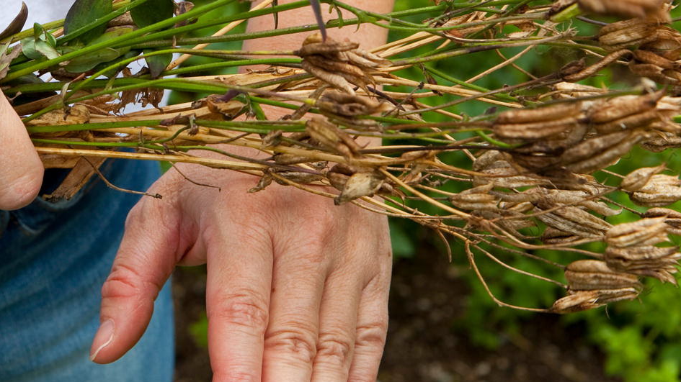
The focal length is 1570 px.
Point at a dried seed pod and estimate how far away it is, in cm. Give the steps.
Pixel: (539, 121)
Endpoints: (491, 129), (583, 115)
Apparent size = √((583 − 491)² + (129 − 115)²) = 93 px
Real size ≈ 3.2 cm
Depth = focal length × real size ÷ apparent size = 1570 × 3.2 ÷ 93 = 54.0 cm
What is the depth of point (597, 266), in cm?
57.6
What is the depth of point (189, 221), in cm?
69.9
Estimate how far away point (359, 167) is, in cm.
57.9
